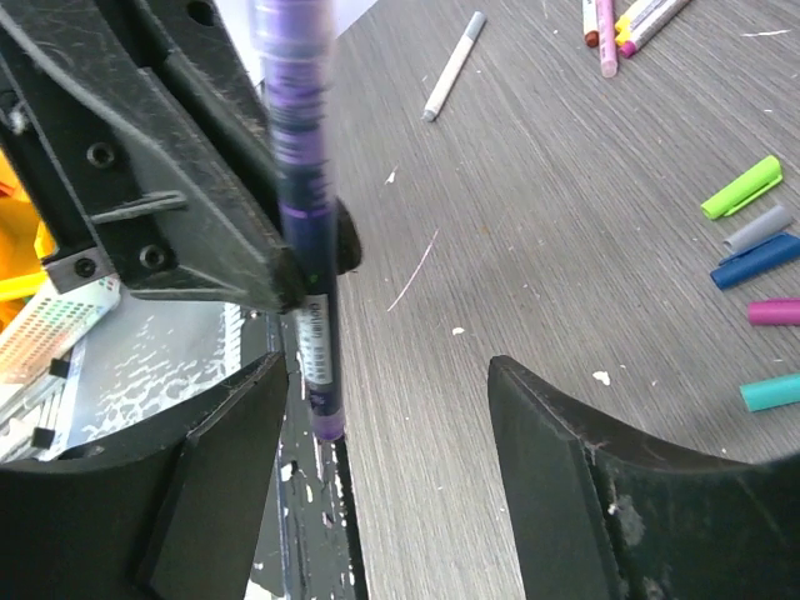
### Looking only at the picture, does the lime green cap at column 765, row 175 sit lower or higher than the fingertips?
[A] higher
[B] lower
A

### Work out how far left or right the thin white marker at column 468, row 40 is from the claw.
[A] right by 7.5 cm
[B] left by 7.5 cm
A

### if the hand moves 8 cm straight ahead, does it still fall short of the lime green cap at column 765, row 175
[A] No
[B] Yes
B

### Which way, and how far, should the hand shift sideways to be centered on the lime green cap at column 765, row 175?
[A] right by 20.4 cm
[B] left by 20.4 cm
A

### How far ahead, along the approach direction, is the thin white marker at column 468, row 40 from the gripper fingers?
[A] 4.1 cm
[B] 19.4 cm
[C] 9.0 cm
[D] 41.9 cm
D

